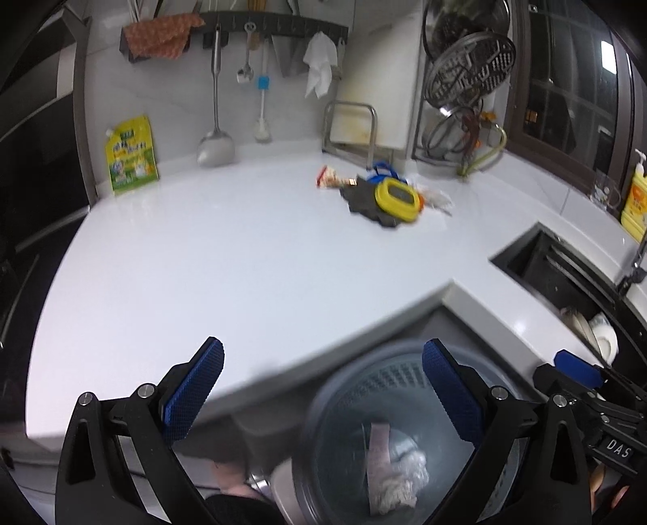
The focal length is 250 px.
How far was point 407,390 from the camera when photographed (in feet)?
1.012

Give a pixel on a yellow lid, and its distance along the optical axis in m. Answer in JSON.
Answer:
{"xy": [396, 200], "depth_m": 0.332}

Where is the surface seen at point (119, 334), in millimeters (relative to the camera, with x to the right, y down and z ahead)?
(-182, 58, 160)

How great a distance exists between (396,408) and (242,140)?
0.699 meters

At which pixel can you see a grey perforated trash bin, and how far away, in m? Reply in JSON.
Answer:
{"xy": [364, 380], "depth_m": 0.263}

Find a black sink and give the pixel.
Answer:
(566, 275)

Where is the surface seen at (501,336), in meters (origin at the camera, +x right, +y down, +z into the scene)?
(0.194, 0.072, 0.212)

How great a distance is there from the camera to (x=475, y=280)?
26.0 cm

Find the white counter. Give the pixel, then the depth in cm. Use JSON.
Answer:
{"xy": [243, 250], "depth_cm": 27.0}

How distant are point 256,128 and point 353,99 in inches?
10.70

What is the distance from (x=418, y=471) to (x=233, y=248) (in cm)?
46.4

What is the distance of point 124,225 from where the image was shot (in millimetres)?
309

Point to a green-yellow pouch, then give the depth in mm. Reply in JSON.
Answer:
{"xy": [132, 154], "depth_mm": 408}

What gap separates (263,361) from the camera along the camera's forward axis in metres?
0.167

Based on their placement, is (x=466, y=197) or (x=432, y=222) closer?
(x=432, y=222)

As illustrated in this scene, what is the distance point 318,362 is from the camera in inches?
7.38

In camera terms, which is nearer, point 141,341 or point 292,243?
point 141,341

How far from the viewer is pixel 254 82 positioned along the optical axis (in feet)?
1.583

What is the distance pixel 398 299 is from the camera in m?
0.227

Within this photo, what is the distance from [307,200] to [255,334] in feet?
0.884

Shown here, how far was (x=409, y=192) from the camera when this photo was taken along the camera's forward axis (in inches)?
14.12

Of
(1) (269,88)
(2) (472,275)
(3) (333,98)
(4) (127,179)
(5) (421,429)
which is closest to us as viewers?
(2) (472,275)

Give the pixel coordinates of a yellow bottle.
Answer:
(635, 198)
